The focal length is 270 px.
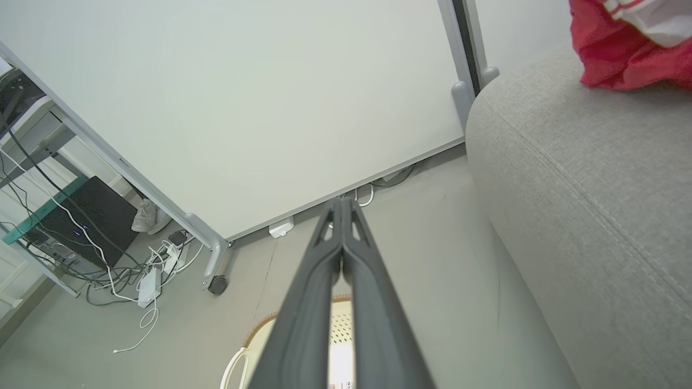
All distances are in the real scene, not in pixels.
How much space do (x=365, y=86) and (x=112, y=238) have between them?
201.4cm

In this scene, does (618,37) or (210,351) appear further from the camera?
(210,351)

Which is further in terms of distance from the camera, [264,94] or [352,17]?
[264,94]

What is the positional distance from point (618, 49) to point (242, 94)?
701 millimetres

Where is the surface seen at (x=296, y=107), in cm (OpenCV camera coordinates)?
(-12.7, -22.8, 70.8)

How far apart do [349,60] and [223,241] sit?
796 mm

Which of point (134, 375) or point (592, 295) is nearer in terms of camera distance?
point (592, 295)

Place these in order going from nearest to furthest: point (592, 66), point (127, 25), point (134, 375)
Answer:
1. point (592, 66)
2. point (127, 25)
3. point (134, 375)

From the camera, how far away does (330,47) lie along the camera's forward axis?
0.619 meters

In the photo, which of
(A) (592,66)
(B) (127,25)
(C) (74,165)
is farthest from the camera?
(C) (74,165)

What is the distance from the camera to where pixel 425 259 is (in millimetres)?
636

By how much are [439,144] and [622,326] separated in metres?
0.665

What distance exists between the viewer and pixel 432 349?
0.488m

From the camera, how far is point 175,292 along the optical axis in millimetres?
1065

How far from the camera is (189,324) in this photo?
2.870ft

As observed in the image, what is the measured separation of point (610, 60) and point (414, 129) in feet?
1.792

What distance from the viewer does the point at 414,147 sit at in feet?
2.595

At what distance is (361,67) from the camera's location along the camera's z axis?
2.130 feet

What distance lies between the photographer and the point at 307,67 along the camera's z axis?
647mm

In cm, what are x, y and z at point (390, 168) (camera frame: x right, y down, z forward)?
(14.7, -7.4, 83.5)

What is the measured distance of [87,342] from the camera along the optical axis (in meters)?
1.118

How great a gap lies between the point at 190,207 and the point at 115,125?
0.328 meters

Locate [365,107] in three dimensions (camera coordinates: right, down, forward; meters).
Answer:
(0.057, -0.230, 0.712)
